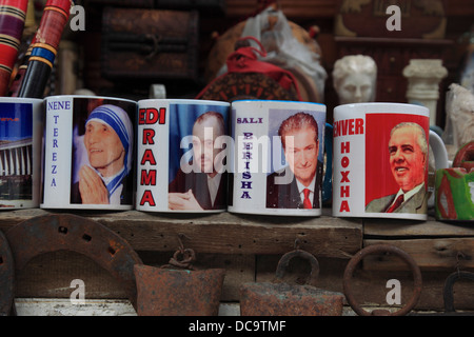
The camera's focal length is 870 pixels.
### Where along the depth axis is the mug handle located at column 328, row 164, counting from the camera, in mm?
783 millimeters

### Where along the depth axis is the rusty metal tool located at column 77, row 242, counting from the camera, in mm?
718 millimeters

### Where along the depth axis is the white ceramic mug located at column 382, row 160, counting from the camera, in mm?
719 millimeters

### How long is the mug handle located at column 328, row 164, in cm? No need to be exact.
7 centimeters

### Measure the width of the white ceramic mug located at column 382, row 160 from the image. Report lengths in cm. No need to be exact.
9 centimeters

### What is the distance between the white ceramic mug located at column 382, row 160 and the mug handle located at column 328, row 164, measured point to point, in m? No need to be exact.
0.07 meters

